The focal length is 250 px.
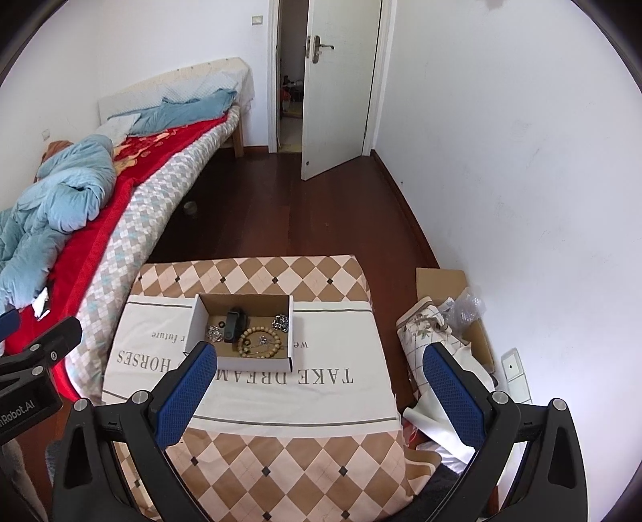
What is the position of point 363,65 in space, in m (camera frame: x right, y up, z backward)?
(0.338, 1.583, -1.377)

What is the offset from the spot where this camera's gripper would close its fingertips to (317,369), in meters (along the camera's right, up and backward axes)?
(-0.004, -0.135, -0.290)

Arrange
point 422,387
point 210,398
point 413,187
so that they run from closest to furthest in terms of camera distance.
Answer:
point 210,398, point 422,387, point 413,187

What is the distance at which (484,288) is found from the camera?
78.1cm

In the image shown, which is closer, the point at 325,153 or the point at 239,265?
the point at 239,265

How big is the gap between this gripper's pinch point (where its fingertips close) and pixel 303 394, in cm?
31.0

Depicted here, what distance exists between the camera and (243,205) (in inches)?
58.80

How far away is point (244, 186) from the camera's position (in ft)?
5.43

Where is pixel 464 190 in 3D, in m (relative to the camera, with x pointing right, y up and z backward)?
(0.617, 0.351, -0.886)

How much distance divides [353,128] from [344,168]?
366 mm

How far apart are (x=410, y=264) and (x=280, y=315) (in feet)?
3.17

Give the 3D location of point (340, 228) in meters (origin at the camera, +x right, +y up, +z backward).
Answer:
(0.121, 0.252, -1.395)

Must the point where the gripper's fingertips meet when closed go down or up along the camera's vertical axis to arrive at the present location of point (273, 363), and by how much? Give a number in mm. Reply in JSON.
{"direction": "down", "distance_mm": 109}

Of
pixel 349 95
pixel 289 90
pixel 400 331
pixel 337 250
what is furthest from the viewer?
pixel 289 90

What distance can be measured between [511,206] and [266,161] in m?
1.87

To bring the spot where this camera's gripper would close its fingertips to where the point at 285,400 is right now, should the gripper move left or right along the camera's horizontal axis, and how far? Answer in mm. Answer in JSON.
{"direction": "left", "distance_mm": 59}

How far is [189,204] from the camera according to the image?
4.609ft

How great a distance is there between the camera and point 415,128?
4.135 feet

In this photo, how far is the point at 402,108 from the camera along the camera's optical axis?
4.513 feet

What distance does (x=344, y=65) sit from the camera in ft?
4.14

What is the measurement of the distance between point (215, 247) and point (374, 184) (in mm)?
1233

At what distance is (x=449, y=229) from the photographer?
102.6cm

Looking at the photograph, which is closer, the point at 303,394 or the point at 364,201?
the point at 303,394

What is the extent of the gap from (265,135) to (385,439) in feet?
7.51

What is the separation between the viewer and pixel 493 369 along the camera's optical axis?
651 mm

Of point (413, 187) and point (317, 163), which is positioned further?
point (317, 163)

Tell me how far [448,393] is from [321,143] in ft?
6.02
